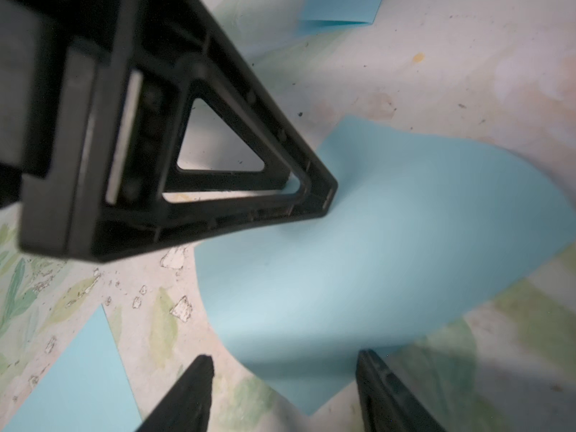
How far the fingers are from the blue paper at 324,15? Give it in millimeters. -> 212
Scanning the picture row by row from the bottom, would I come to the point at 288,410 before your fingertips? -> yes
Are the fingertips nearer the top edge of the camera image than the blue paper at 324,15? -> no
